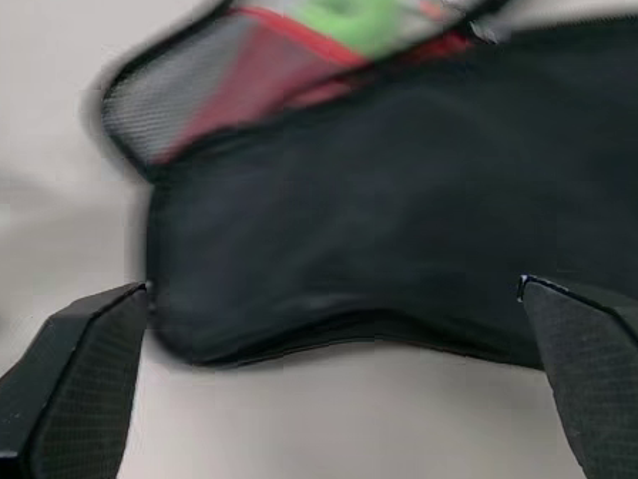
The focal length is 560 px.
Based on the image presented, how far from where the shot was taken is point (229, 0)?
14.23 inches

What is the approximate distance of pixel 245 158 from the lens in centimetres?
26.2

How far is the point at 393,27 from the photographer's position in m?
0.299

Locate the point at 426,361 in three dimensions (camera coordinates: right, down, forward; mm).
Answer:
(35, 39, 180)

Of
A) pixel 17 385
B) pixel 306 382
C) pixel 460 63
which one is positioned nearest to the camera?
pixel 17 385

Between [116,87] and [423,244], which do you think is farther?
[116,87]

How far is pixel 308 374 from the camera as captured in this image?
0.189 meters

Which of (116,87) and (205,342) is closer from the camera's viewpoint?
(205,342)

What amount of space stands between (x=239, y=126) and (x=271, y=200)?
0.057 m

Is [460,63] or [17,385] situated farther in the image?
[460,63]

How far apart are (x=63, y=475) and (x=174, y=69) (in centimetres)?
30.4

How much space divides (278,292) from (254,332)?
0.018 metres

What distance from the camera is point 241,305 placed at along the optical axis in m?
0.212

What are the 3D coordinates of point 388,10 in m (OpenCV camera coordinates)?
(0.039, -0.127, 0.313)

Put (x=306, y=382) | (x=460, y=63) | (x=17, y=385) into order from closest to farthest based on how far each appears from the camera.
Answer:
(x=17, y=385), (x=306, y=382), (x=460, y=63)

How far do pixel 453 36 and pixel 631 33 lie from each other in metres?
0.076

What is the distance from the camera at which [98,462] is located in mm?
73

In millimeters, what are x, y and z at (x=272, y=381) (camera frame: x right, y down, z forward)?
(-16, 49, 191)

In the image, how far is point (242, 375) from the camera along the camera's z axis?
19.5cm

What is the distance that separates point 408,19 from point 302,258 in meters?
0.164

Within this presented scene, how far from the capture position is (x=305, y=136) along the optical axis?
260mm

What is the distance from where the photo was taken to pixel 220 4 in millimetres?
359
